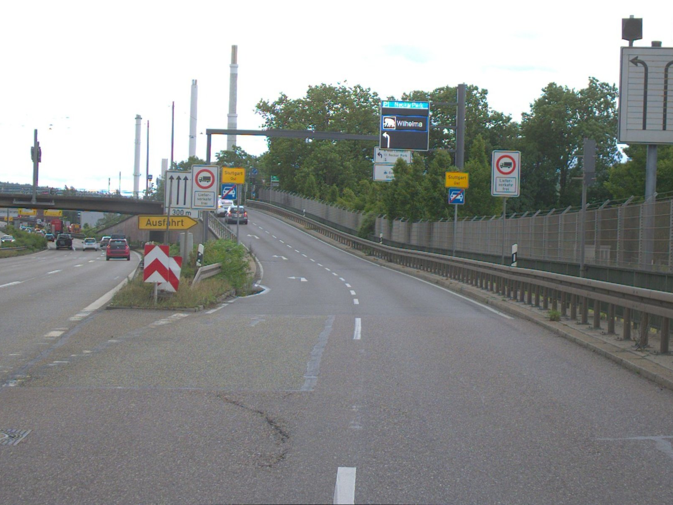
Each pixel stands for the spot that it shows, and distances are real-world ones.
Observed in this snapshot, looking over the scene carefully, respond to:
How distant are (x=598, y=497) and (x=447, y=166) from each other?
58.8m

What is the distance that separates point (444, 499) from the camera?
842cm

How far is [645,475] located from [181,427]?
3.74 metres

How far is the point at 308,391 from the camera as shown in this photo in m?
14.3

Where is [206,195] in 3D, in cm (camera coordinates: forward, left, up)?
(4815, 436, 190)

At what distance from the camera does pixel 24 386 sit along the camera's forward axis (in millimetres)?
14463

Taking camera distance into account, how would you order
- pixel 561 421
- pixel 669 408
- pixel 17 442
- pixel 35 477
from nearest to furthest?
pixel 35 477 → pixel 17 442 → pixel 561 421 → pixel 669 408

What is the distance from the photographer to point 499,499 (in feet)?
27.9

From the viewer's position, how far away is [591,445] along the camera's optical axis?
10.9m

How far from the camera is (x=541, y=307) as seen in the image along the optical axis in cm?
3175

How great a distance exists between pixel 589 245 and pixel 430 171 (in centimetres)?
4260

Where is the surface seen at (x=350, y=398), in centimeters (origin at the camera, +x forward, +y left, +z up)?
(1356, -13, -136)

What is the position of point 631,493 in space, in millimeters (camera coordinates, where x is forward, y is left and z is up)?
(8688, -1770, -1433)

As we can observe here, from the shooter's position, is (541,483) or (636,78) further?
(636,78)

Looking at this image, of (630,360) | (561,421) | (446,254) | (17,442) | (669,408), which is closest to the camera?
(17,442)

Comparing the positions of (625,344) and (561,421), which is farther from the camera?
(625,344)

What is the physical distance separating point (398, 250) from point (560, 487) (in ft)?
224

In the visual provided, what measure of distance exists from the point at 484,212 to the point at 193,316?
33.2m

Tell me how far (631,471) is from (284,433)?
2.88 metres

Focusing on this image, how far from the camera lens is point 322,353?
19.0 m

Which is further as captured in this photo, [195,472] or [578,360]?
[578,360]

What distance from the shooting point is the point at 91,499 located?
8.26 metres

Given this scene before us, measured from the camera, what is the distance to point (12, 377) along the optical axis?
15.1 meters
